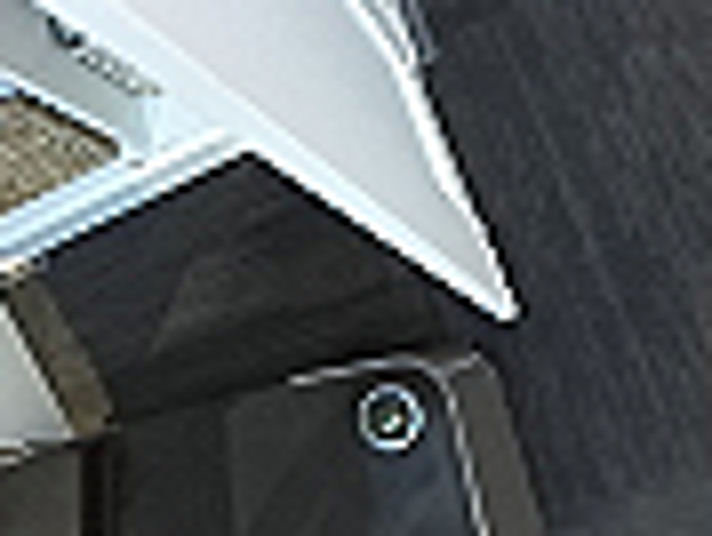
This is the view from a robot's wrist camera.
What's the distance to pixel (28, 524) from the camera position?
0.755 meters

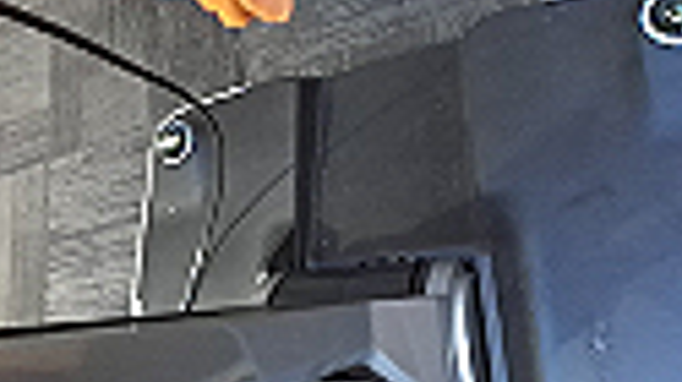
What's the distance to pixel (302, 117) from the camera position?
0.554 meters

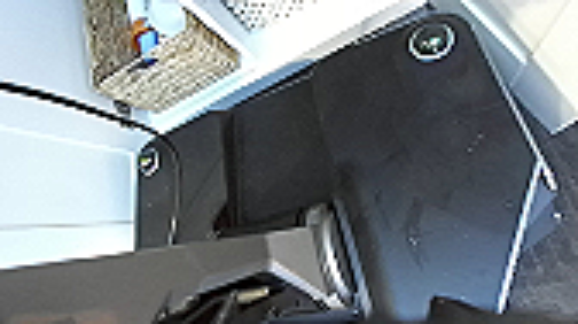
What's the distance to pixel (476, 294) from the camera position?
0.333 meters

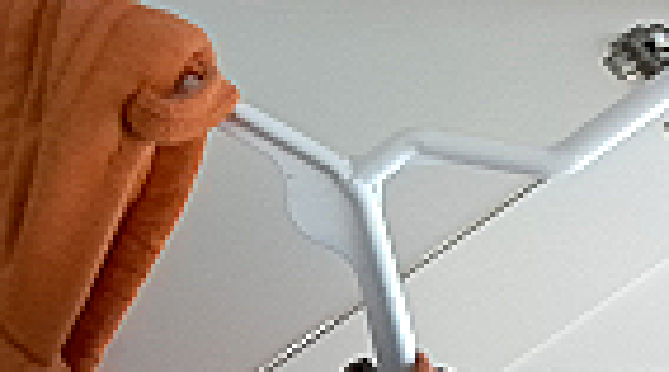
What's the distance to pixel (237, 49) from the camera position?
0.389 meters

